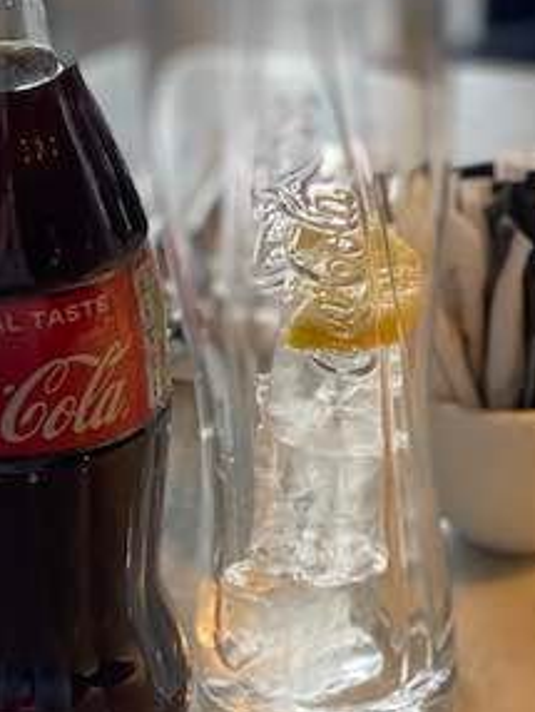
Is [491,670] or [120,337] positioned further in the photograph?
[491,670]

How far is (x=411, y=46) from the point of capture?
9.04ft

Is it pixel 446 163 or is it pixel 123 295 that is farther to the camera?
pixel 446 163

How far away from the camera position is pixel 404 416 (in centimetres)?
60

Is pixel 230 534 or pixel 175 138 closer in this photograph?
pixel 230 534

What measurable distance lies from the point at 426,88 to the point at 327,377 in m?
0.64

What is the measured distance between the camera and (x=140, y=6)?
9.95ft

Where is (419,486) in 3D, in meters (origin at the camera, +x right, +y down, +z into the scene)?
(0.05, 0.04, 0.61)

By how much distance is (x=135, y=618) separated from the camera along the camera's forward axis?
0.59 meters

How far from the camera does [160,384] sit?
0.57 metres

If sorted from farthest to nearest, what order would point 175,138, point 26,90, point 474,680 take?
1. point 175,138
2. point 474,680
3. point 26,90

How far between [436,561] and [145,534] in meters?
0.09

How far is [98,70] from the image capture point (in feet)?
3.52

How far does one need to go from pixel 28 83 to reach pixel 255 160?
190 mm

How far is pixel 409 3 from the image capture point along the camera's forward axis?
9.96ft

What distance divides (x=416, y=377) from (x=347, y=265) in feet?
0.15

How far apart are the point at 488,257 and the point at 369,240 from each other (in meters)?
0.10

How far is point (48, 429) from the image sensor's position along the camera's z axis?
535mm

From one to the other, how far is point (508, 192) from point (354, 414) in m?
0.13

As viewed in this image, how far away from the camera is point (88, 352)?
533 mm

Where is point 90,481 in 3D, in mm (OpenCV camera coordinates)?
(-48, 34, 552)

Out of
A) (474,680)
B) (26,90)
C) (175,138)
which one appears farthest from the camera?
(175,138)

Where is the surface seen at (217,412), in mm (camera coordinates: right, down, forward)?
(-15, 17, 622)
